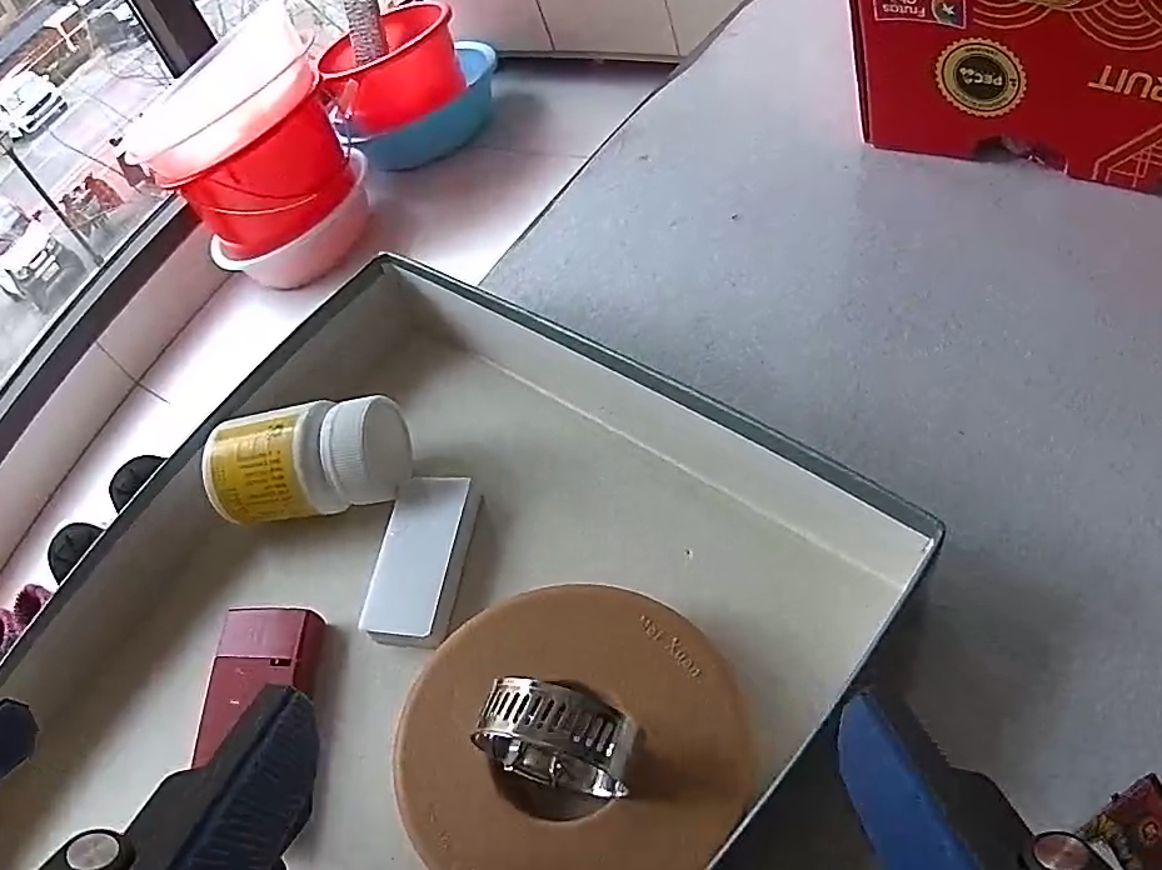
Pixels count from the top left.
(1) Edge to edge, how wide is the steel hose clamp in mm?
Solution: 32 mm.
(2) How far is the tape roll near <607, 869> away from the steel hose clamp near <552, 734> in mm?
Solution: 36 mm.
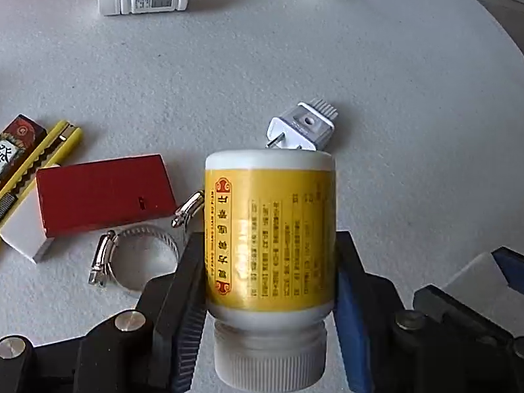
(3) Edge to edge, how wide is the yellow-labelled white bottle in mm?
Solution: 32 mm.
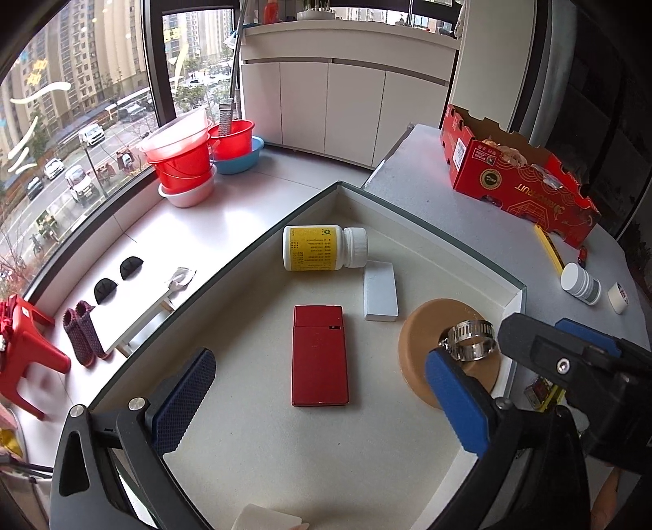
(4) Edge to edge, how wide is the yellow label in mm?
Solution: 33 mm.
